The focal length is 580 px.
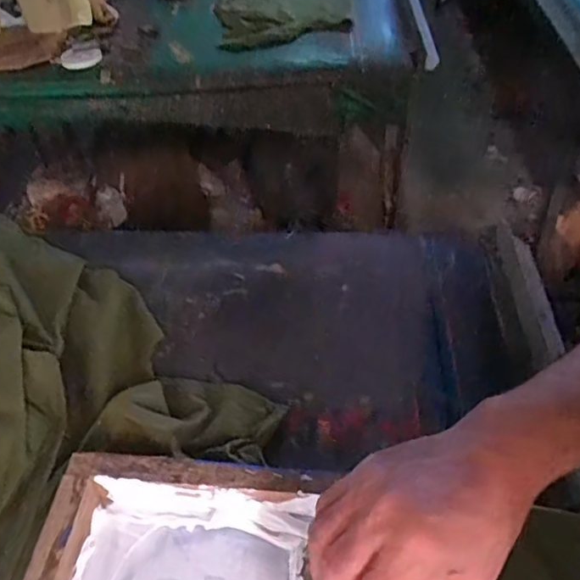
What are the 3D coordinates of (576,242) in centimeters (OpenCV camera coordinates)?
(93.3, -15.8, 193.8)

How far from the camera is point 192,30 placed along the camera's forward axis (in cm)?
148.2

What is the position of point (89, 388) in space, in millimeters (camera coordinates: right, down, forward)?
(-211, 104, 609)

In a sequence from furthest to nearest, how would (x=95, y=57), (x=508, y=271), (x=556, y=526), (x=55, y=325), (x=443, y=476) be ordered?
(x=95, y=57), (x=508, y=271), (x=55, y=325), (x=556, y=526), (x=443, y=476)

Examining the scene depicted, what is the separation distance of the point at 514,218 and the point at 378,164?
1047 millimetres

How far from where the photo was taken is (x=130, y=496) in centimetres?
51.8

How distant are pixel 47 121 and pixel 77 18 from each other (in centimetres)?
26.7

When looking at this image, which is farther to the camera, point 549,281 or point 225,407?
point 549,281

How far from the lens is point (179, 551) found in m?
0.486

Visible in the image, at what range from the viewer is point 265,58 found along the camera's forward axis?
1286mm

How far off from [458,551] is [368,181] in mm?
1431

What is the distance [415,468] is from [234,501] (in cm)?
19.9

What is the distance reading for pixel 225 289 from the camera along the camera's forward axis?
739mm

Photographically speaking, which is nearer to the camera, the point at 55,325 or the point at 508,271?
the point at 55,325

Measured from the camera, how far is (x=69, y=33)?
1.372 m

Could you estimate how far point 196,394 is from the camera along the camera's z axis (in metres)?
0.606

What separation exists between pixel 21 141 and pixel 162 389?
1.085m

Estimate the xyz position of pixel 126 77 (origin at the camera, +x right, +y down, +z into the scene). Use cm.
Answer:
(-37.7, -49.0, 131.7)

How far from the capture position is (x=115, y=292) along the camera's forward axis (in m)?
0.698

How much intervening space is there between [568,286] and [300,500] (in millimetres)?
1835

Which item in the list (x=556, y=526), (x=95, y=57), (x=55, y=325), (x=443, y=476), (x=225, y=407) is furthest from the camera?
(x=95, y=57)

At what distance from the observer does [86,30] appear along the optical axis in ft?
4.576

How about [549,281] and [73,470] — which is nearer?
[73,470]
